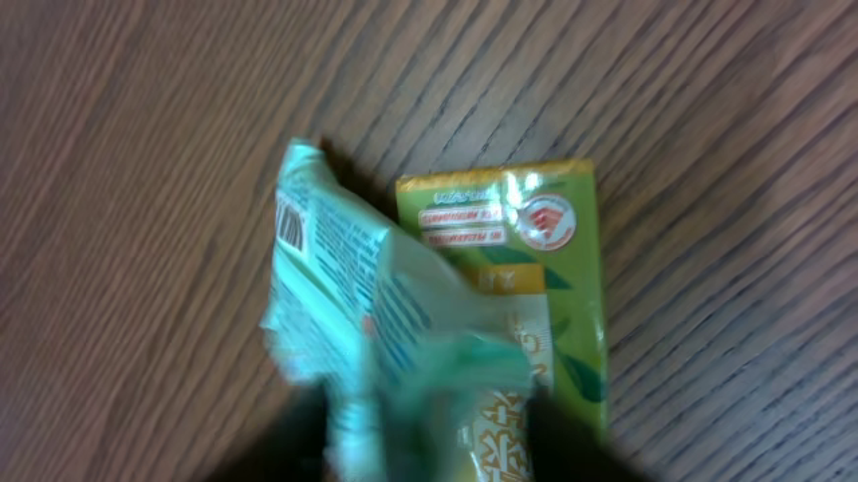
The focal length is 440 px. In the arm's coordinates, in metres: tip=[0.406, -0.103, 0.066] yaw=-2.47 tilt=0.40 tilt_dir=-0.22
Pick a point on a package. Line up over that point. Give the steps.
Package: at (380, 323)
Spot straight below the gripper: (424, 398)
Gap right in the image ≈ -0.011 m
Gap up in the image ≈ 0.015 m
Image right, in the arm's axes = (cos(yaw), sin(yaw)) = (cos(-2.47), sin(-2.47)) = (-0.783, -0.622)
Image up, in the arm's axes = (-sin(yaw), cos(yaw)) = (0.622, -0.783)
Move = gap right · image right + gap up · image up = -0.011 · (-0.783, -0.622) + 0.015 · (0.622, -0.783) = (0.018, -0.005) m
Goal = tip + move = (0.406, -0.103) + (0.018, -0.005) = (0.424, -0.108) m
Distance to move = √(0.018² + (-0.005)²) = 0.019 m
Lined up to begin with (within 0.02 m)? 0.019 < 0.02, so yes
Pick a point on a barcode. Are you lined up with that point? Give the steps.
Barcode: at (290, 220)
Spot straight below the gripper: (424, 398)
Gap right in the image ≈ -0.059 m
Gap up in the image ≈ 0.034 m
Image right, in the arm's axes = (cos(yaw), sin(yaw)) = (cos(-2.47), sin(-2.47)) = (-0.783, -0.622)
Image up, in the arm's axes = (-sin(yaw), cos(yaw)) = (0.622, -0.783)
Move = gap right · image right + gap up · image up = -0.059 · (-0.783, -0.622) + 0.034 · (0.622, -0.783) = (0.067, 0.010) m
Goal = tip + move = (0.406, -0.103) + (0.067, 0.010) = (0.473, -0.093) m
Distance to move = √(0.067² + 0.010²) = 0.068 m
Lined up (within 0.02 m)? 0.068 ≥ 0.02, so no
